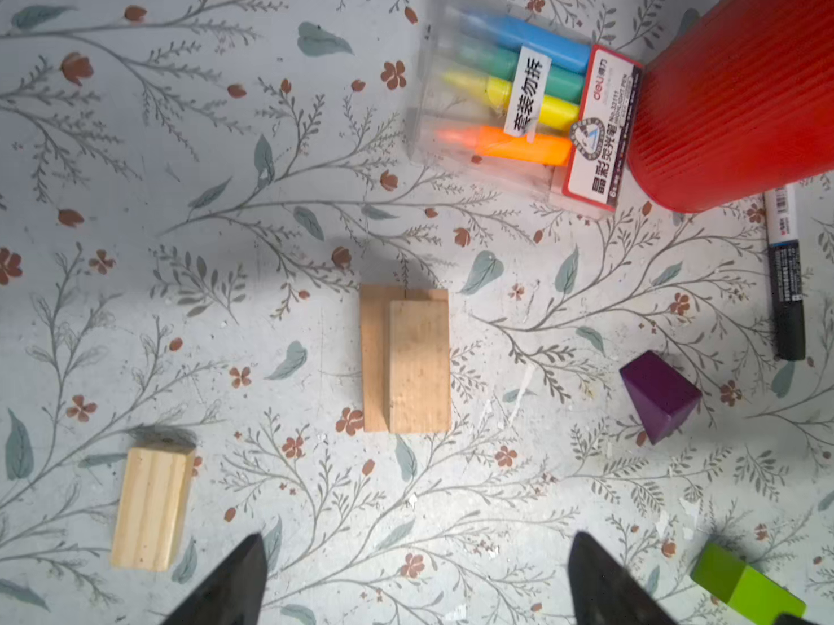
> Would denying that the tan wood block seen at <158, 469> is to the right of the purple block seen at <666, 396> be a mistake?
no
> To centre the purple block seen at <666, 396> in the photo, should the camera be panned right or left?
right
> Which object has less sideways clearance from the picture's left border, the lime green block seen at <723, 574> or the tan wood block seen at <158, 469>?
the tan wood block
